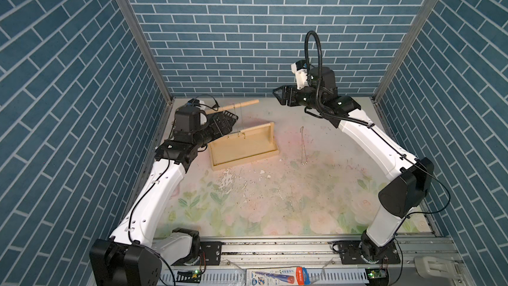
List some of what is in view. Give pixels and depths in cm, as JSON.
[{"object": "silver chain necklace", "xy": [304, 157], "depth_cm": 99.9}]
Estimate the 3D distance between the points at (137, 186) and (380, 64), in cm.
128.5
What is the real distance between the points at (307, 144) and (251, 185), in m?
0.328
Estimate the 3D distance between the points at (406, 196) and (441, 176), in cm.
53.6
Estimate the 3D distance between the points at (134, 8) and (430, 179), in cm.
113.8
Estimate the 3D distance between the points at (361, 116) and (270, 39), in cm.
60.5
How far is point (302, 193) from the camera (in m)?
0.902
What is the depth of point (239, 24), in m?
0.941
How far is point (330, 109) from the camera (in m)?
0.579
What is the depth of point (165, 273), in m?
0.720
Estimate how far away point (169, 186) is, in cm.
48.2
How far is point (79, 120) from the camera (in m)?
0.659
